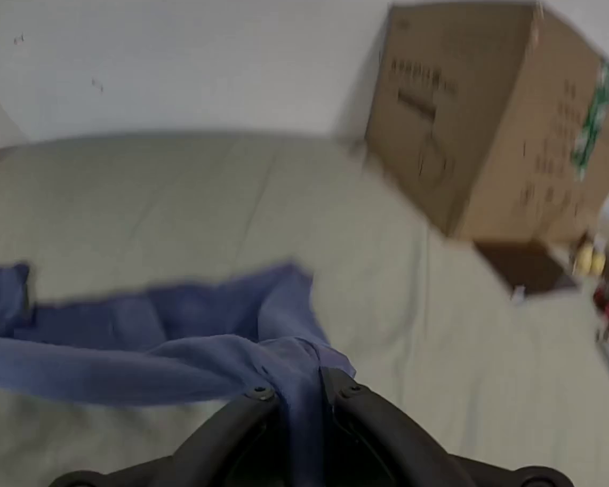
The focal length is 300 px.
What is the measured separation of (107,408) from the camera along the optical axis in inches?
9.42

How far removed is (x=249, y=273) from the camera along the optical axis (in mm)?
423

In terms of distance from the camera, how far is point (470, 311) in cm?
41.7

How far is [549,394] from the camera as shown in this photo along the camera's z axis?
0.30m

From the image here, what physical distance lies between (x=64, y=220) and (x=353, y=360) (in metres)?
0.56

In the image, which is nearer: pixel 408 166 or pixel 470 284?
pixel 470 284

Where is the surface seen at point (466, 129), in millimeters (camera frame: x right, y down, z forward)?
(308, -216, 497)

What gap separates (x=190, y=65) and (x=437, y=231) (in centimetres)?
84.6

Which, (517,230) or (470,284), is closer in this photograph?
(470,284)

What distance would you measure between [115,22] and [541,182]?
3.972 feet

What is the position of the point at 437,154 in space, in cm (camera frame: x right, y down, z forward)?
(28.7, -19.2, 60.0)

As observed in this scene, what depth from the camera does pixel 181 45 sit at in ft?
2.45

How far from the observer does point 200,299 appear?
35.2 centimetres

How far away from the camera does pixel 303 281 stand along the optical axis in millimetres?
422

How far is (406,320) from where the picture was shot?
1.282ft

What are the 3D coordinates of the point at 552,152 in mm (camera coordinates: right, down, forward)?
(485, -179, 446)

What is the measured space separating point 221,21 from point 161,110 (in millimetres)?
343

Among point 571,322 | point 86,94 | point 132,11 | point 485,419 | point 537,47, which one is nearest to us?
point 485,419

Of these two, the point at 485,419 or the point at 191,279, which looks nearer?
the point at 485,419

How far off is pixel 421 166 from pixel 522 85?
12.49 inches

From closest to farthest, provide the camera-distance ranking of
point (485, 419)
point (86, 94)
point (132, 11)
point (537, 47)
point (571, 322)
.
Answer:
point (485, 419), point (537, 47), point (571, 322), point (132, 11), point (86, 94)

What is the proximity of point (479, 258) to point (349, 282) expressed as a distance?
11.61 inches

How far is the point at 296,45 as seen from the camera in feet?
2.65
